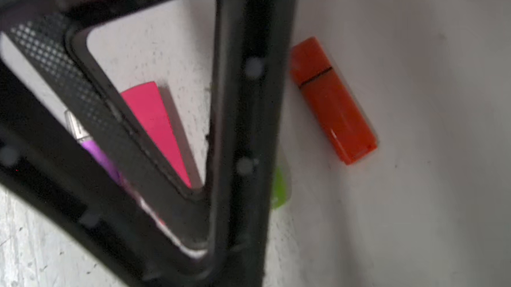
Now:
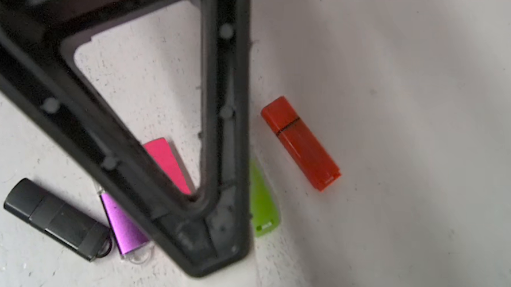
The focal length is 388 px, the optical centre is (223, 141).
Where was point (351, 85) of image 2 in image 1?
[411, 27]
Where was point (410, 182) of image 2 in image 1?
[472, 164]
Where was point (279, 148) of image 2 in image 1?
[301, 106]
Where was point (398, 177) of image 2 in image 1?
[456, 155]
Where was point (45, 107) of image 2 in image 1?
moved
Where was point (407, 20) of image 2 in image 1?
out of view
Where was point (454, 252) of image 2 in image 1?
out of view
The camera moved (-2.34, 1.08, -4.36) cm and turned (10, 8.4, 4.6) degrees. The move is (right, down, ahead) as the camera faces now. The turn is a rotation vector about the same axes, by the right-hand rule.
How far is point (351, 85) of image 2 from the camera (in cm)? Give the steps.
In image 1: (411, 27)
Lens distortion: small, but non-square pixels can throw off triangulation
Estimated depth ≈ 25.1 cm
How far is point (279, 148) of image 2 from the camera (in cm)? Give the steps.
In image 1: (301, 106)
Lens distortion: small
With the camera's turn undone = (301, 106) rotated by (-10, -8.4, -4.6) degrees = (243, 170)
Parallax in x = 243 − 279 = -36 px
Pixels from centre = 243 − 223 = 20 px
Depth = (focal length × move right − pixels from centre × move ahead) ÷ parallax = (388 × (-2.34) − 20 × (-4.36)) ÷ (-36) = (-907.92 − (-87.2)) ÷ (-36) = -820.72 ÷ (-36) = 22.8 cm
